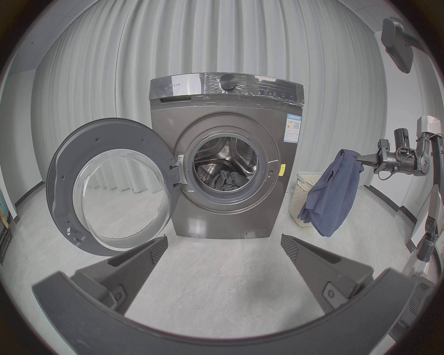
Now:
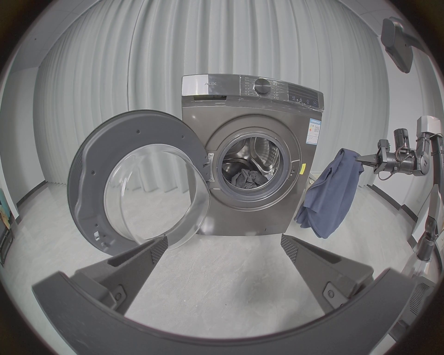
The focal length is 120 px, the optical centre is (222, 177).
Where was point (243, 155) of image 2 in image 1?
[226, 155]
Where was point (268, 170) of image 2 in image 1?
[251, 171]
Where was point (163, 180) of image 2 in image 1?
[150, 181]
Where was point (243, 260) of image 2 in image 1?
[221, 264]
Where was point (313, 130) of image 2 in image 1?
[292, 126]
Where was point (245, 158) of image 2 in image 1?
[227, 159]
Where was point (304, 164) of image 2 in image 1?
[283, 165]
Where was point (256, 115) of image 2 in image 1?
[224, 114]
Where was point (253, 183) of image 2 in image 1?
[233, 185]
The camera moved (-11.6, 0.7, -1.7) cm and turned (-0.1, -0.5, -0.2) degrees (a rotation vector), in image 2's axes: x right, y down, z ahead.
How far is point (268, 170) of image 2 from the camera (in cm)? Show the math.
Match in image 1: (251, 171)
Lens distortion: small
Corrected for the turn = (251, 171) rotated by (0.1, 0.5, 0.2) degrees = (252, 171)
Shift in x = 252 - 268 = -16 px
Pixels from centre = 252 - 222 = 30 px
Depth = (focal length · move right - pixels from centre · move ahead) / shift = (120 · (-11.6) - 30 · (-1.7)) / (-16) = (-1392 - (-51)) / (-16) = -1341 / (-16) = 83.8 cm
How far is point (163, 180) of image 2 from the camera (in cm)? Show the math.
Match in image 1: (150, 181)
Lens distortion: too large to triangulate
Depth by eye ≈ 104.3 cm
